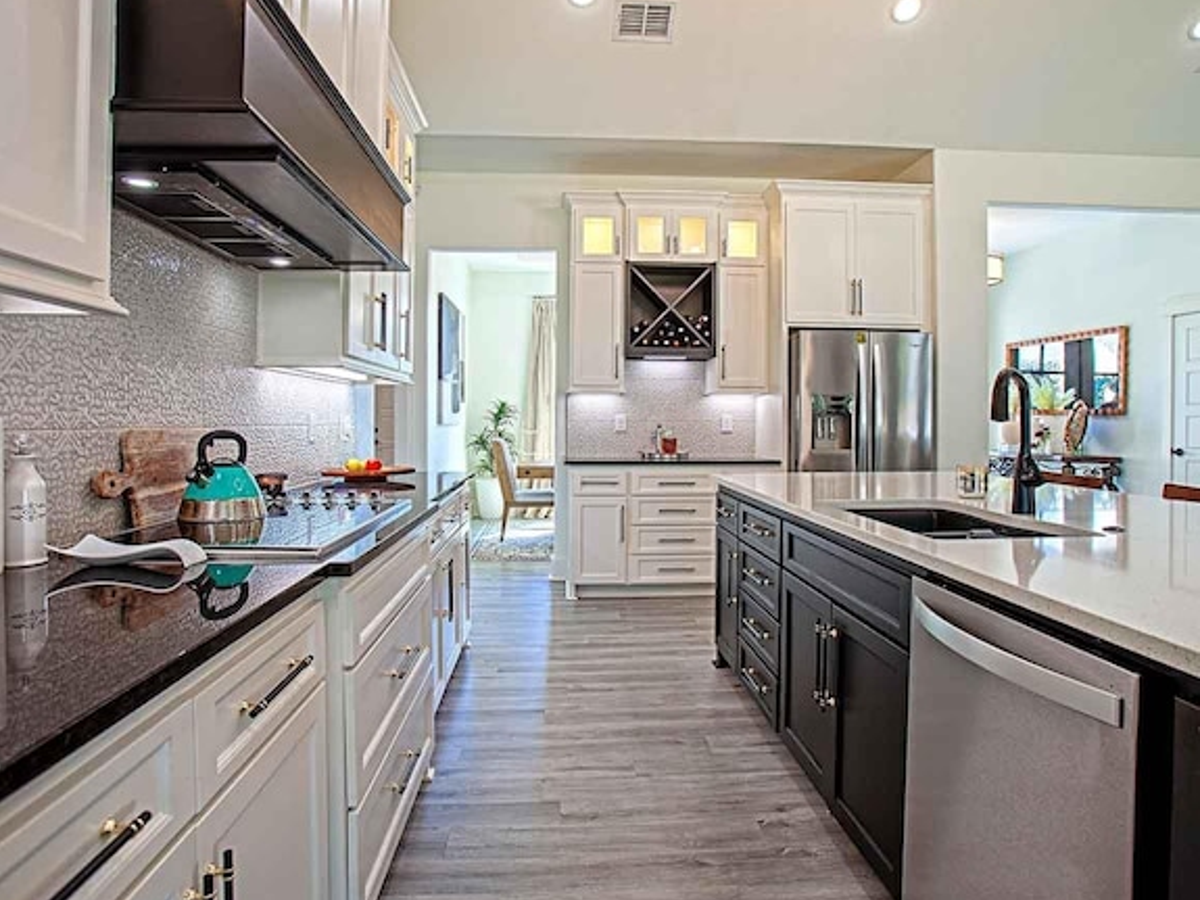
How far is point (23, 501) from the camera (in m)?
1.30
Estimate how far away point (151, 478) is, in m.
1.75
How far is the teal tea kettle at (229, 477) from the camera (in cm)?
169.6
